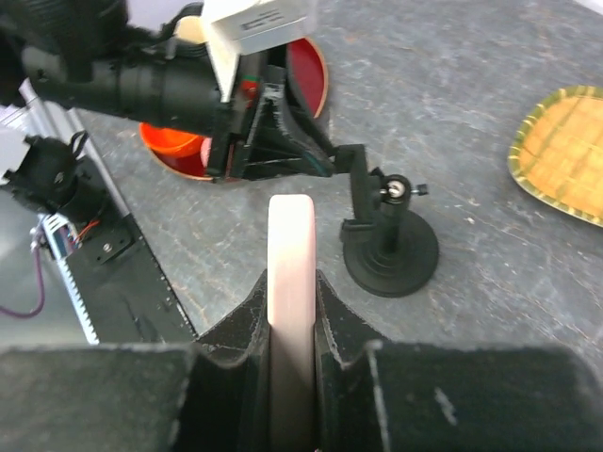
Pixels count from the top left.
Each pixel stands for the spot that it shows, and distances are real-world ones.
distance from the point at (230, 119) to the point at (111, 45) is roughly 7 cm
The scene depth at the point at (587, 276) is 39 cm.
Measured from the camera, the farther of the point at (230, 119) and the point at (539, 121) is the point at (539, 121).
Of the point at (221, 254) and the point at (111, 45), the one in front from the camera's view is the point at (111, 45).
